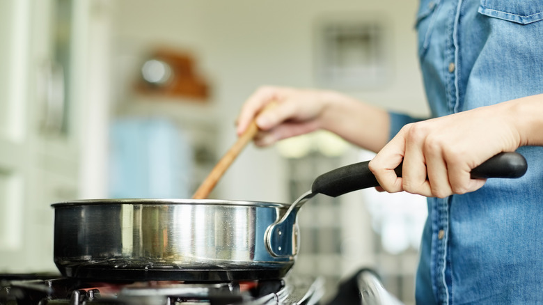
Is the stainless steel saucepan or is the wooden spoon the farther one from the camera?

wooden spoon

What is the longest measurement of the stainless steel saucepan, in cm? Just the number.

43.3

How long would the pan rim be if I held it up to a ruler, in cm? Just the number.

21.6

